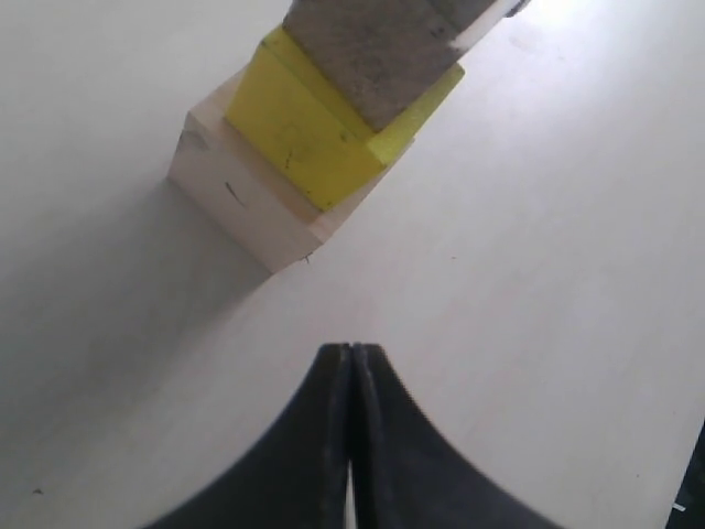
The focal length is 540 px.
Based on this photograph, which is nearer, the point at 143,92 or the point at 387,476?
the point at 387,476

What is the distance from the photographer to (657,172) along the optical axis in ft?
1.55

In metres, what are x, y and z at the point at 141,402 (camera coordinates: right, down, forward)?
(-0.101, 0.079, 0.264)

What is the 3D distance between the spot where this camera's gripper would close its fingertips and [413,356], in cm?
21.9

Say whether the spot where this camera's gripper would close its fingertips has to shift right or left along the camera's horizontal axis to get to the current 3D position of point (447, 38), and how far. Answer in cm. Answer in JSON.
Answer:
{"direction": "right", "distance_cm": 2.4}

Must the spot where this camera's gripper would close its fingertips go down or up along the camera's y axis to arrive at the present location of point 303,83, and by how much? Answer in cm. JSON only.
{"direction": "up", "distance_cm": 8.5}

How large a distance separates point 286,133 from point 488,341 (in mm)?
217

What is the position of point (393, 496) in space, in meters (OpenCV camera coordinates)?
(0.005, 0.030, 0.065)

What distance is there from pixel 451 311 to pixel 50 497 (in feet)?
0.77

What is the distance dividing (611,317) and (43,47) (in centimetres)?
40.8

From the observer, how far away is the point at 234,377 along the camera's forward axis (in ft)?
0.93

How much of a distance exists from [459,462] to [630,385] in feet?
1.26

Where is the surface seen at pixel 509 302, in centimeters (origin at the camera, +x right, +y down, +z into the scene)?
(10.9, 4.3, 37.3)

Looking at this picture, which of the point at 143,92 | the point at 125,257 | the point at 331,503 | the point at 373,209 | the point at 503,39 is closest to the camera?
the point at 331,503

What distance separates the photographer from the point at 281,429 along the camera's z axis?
8.2cm

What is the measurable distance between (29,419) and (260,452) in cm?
21.9

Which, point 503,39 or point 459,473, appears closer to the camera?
point 459,473

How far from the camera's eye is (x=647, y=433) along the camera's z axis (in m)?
0.40

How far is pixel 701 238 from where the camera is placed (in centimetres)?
47.6

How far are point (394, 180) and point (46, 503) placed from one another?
0.25 meters

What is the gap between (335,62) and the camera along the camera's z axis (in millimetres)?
176

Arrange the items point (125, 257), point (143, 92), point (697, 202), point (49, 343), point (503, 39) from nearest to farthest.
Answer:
point (49, 343), point (125, 257), point (143, 92), point (503, 39), point (697, 202)

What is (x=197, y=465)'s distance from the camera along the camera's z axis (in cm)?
26.8

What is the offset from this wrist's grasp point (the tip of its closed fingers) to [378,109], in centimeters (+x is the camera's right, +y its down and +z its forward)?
(0.8, -7.5, 5.9)

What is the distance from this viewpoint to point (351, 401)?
3.89 inches

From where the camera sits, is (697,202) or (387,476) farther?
(697,202)

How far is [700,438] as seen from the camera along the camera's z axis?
1.382 feet
